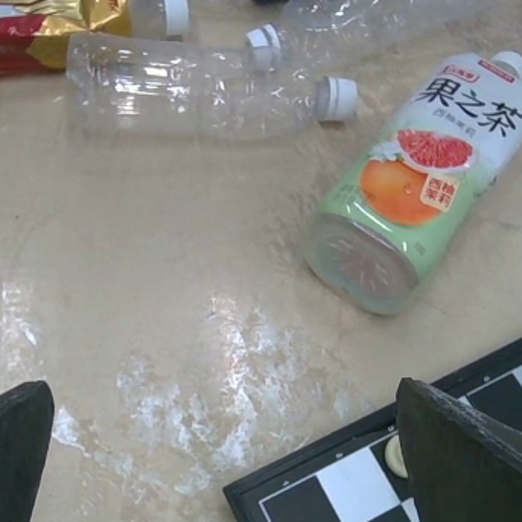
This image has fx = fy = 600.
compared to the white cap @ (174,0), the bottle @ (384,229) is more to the right in this shot.
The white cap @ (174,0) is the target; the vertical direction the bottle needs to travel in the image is up.
